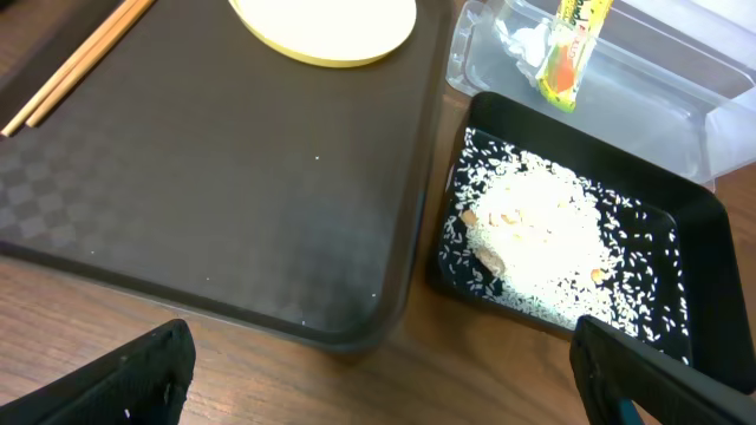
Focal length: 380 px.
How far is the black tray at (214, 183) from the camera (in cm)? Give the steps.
Real size ~ 28.0 cm
Opposite edges: (48, 119), (425, 180)
Size in pixels = sqrt((425 - 48)**2 + (180 - 119)**2) = 382 px
Depth = focal length * real size / size in pixels = 380 * 28.0 / 382 = 27.9 cm
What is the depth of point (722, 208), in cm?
34.8
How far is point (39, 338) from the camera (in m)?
0.217
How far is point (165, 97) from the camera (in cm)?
29.5
